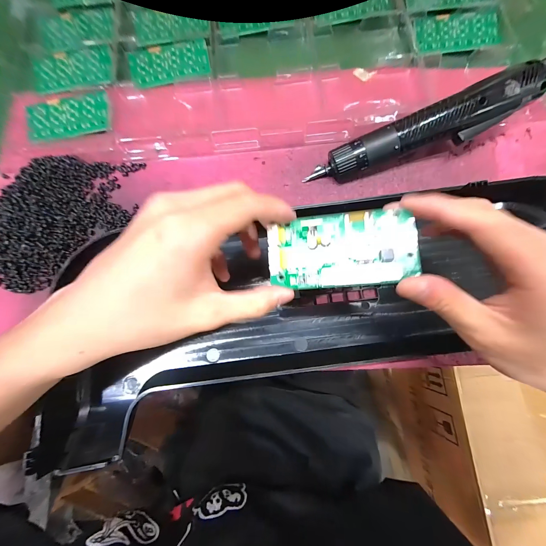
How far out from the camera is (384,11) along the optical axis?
0.312 metres

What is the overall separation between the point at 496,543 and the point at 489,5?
76.4 centimetres

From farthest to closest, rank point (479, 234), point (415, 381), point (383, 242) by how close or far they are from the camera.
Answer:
1. point (415, 381)
2. point (383, 242)
3. point (479, 234)

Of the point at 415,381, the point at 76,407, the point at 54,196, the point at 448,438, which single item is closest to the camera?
the point at 76,407

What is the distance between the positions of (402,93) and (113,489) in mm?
1254

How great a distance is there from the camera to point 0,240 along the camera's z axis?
0.250 metres

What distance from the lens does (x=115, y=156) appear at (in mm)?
276

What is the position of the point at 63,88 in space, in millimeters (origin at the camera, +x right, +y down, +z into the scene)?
(-244, -215, 294)

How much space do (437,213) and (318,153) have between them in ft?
0.559

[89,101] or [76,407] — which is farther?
[89,101]

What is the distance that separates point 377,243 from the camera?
0.546 feet

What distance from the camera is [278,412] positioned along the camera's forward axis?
15.22 inches

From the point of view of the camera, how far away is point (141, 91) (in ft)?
0.960

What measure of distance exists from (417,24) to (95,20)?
394 mm

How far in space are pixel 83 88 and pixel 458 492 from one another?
33.67 inches

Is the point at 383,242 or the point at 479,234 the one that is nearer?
the point at 479,234

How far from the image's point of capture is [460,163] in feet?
0.889

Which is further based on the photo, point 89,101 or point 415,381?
point 415,381

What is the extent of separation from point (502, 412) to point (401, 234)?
0.505 meters

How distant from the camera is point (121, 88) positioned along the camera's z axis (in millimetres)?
288

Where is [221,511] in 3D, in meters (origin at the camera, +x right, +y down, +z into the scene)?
(-0.051, 0.237, 0.251)

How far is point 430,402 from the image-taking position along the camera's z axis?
0.532 meters

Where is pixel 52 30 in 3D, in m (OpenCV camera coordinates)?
(-0.271, -0.298, 0.311)
